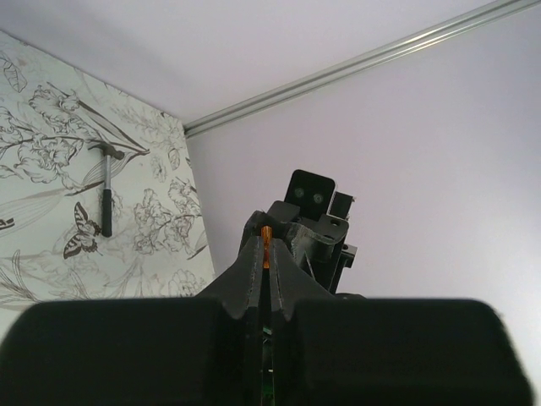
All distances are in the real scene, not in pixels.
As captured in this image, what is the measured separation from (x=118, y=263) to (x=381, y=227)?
1.815ft

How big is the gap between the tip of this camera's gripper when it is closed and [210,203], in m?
0.733

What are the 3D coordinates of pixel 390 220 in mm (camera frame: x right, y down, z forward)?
(274, 37, 759)

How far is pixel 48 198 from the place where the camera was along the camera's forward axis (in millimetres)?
458

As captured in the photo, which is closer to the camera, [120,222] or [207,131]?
[120,222]

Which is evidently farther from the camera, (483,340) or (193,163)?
(193,163)

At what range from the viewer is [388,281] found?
75.0cm

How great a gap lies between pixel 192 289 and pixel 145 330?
718 mm

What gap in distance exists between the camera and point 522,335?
26.79 inches

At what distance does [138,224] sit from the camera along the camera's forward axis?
2.003ft

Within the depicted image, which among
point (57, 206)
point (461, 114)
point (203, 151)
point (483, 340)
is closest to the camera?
point (483, 340)

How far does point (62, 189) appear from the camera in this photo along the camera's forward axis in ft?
1.582

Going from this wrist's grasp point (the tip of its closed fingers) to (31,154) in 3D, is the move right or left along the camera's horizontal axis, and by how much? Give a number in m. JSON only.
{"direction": "left", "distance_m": 0.324}

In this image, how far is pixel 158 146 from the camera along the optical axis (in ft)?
2.432

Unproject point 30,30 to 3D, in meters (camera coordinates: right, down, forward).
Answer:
(-0.352, -0.254, 0.479)

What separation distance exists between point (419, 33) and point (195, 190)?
2.113 ft

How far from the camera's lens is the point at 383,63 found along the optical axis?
0.781 meters

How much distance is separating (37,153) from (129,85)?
10.59 inches

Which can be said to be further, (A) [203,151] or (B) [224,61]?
(A) [203,151]

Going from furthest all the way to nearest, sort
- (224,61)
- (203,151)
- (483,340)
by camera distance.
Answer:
(203,151), (224,61), (483,340)

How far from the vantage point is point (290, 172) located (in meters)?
0.825

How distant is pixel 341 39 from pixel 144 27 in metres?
0.402

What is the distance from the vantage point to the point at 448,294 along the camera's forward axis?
718mm

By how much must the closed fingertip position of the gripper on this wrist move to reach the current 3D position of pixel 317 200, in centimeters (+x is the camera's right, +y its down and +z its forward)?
(4.8, -2.2, 14.9)

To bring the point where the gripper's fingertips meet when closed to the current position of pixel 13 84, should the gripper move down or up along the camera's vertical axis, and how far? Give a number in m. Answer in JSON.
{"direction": "up", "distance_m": 0.185}

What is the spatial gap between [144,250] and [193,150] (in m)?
0.364

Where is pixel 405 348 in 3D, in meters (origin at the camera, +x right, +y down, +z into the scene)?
(0.013, 0.014, 0.031)
